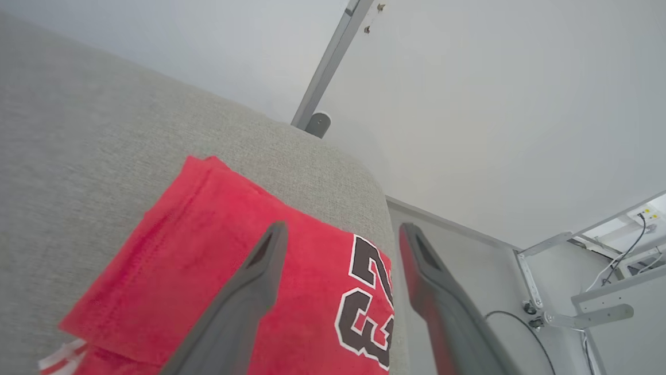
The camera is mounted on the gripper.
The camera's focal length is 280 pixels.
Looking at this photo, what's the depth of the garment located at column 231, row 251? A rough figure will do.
roughly 0.19 m

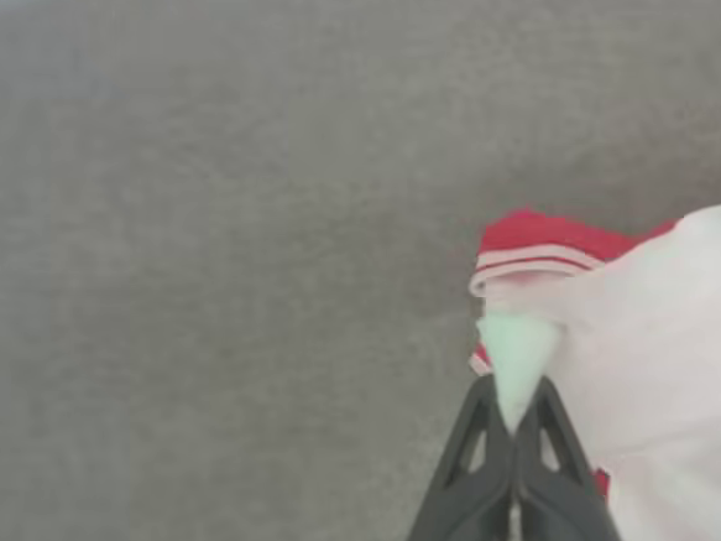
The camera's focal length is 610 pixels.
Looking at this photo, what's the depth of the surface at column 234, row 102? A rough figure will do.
roughly 0.29 m

